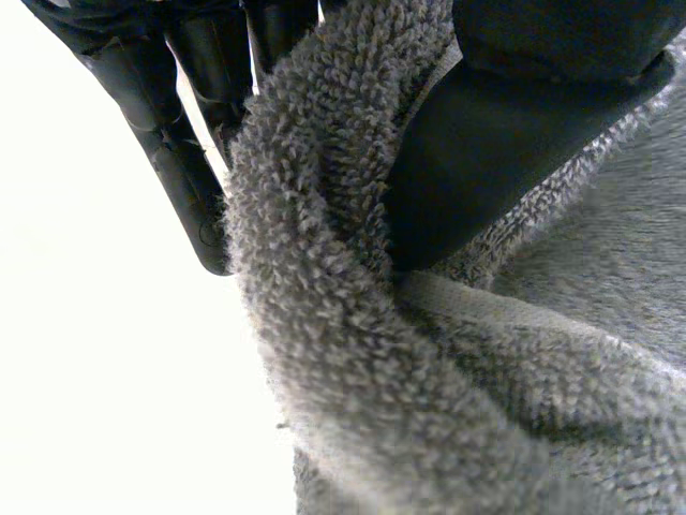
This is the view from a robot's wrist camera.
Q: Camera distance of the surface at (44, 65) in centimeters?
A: ~53.4 centimeters
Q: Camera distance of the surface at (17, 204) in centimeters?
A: ~54.4 centimeters
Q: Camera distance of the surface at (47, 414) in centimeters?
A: ~59.4 centimeters
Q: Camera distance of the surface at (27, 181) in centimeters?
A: ~54.5 centimeters
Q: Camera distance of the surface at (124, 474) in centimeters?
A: ~47.5 centimeters
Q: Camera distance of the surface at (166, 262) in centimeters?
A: ~64.5 centimeters
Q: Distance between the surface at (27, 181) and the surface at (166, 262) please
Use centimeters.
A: ~20.3 centimeters
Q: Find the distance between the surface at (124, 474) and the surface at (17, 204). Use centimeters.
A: ~36.9 centimeters
